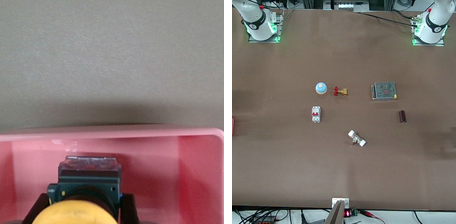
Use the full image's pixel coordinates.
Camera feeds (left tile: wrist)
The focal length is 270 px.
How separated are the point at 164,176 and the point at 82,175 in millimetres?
91

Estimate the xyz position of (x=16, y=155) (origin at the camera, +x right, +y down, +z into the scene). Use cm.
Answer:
(-7.4, 3.4, 20.9)

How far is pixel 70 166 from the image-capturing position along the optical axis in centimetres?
15.4

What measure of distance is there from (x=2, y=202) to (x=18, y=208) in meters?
0.027

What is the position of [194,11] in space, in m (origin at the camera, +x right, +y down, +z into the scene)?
(0.061, -0.075, 0.204)

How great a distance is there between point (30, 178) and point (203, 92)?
0.490ft

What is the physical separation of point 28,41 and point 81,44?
40 millimetres

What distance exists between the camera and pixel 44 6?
20.3cm

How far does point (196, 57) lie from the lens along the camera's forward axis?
208 mm

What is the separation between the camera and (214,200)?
15.8cm

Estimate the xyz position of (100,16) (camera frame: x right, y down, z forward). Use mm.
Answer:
(-8, -71, 204)

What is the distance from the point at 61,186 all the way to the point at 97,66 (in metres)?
0.099

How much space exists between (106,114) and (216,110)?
0.085m

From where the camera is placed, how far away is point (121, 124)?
21.2 cm

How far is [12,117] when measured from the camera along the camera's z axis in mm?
210

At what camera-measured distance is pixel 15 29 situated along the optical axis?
0.204 meters

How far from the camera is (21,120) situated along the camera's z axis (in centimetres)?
21.0

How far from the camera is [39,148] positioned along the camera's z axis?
0.210m
